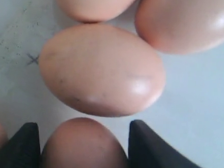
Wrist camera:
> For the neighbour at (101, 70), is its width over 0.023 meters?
yes
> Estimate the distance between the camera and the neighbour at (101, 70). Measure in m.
about 0.105 meters
